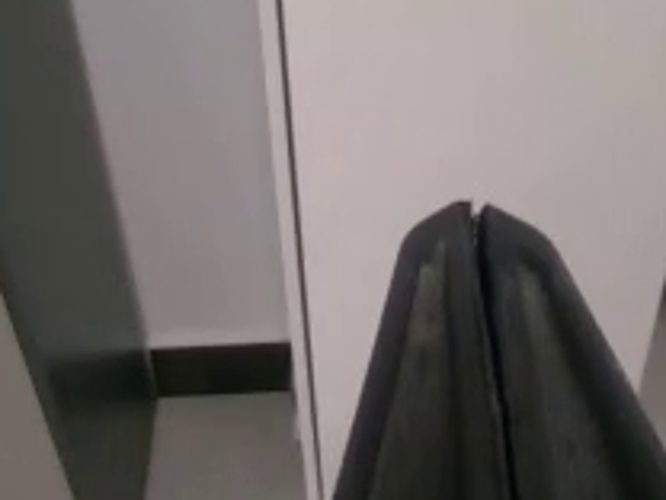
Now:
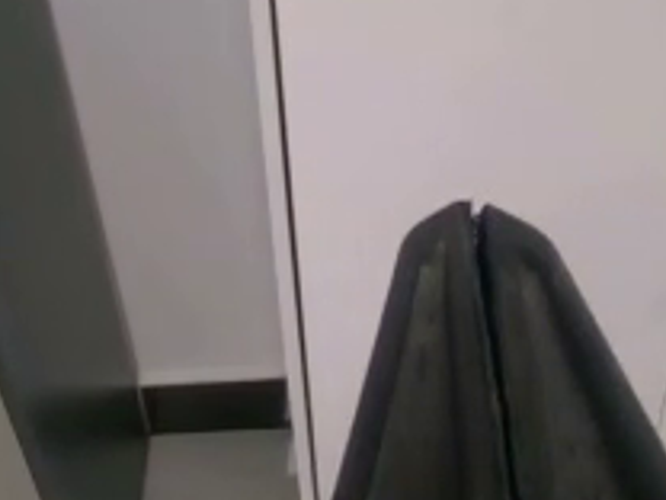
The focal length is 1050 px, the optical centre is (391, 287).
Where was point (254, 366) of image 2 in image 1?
[259, 330]
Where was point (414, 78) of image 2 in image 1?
[408, 30]
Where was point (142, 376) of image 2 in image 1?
[150, 339]
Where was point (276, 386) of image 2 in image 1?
[281, 350]
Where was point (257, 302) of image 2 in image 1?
[262, 267]
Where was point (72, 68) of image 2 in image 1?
[85, 36]
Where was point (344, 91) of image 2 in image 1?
[342, 42]
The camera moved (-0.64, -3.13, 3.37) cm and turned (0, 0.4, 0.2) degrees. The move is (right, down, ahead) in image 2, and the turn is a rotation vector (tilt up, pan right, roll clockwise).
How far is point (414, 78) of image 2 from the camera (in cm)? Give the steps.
Match in image 1: (408, 30)
Lens distortion: small
Without the rotation = (408, 30) rotated by (0, -0.4, -0.2) degrees = (400, 30)
Parallax in y = 30 - 78 = -48 px
Pixels from centre = 30 - 287 = -257 px
Depth = (focal length × move down - pixels from centre × move ahead) / parallax = (1050 × (-3.13) - (-257) × 3.37) / (-48) = (-3286.5 - (-866.09)) / (-48) = -2420.41 / (-48) = 50.4 cm
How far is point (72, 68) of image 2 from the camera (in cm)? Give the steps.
Match in image 1: (85, 36)
Lens distortion: small
Without the rotation = (85, 36) rotated by (0, -0.4, -0.2) degrees = (76, 37)
Parallax in y = 37 - 68 = -31 px
Pixels from centre = 37 - 287 = -250 px
Depth = (focal length × move down - pixels from centre × move ahead) / parallax = (1050 × (-3.13) - (-250) × 3.37) / (-31) = (-3286.5 - (-842.5)) / (-31) = -2444 / (-31) = 78.8 cm
